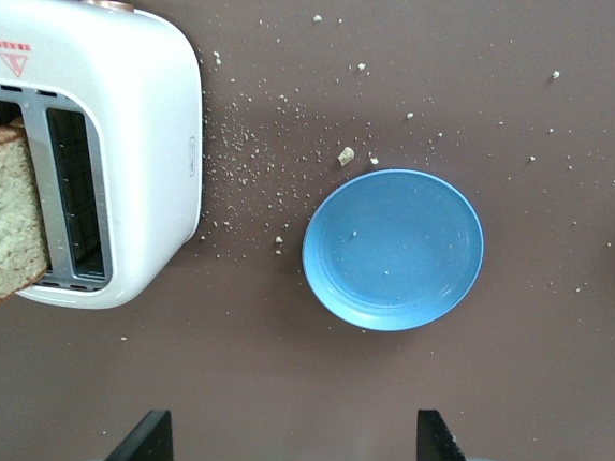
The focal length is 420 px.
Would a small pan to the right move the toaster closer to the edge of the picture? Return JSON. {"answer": "yes"}
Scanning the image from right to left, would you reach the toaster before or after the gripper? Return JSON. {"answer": "after"}
